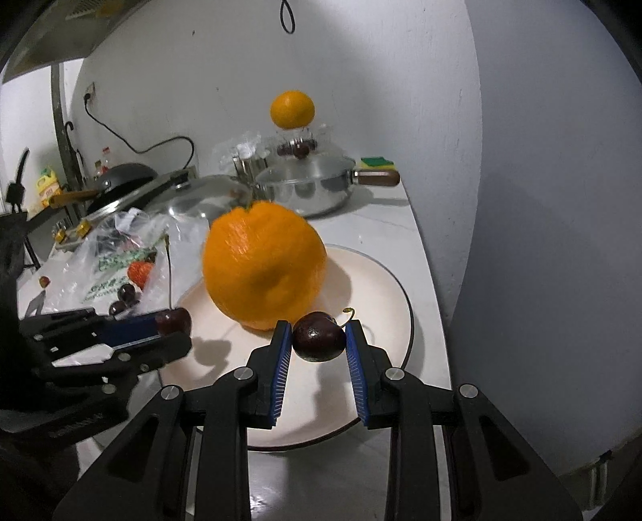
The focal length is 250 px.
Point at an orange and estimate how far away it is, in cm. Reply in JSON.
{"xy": [264, 257], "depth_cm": 14.3}
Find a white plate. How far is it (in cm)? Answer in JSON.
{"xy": [319, 409], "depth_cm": 12.2}
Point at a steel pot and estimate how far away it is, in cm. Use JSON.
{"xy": [315, 185], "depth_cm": 32.5}
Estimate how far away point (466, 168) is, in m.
0.538
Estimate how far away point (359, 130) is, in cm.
55.7
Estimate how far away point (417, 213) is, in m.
0.647
